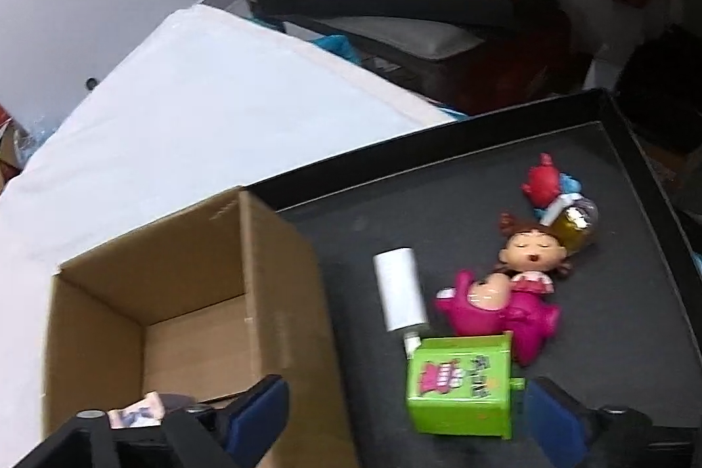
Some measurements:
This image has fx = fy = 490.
Prompt: Assuming grippers parked at each side edge of the image and the closer one picks things up, will the left gripper pick up the red toy at column 543, row 178?
Response: no

Prompt: After turning this image a quarter turn counterclockwise, is the white cylinder at column 400, row 291 above or below the red toy at column 543, row 178?
Response: below

Prompt: If rows were numbered upward starting from the bottom edge, which of the red toy at column 543, row 178 or the green box toy at column 461, row 388 would be in a higher-numbered row?
Response: the red toy

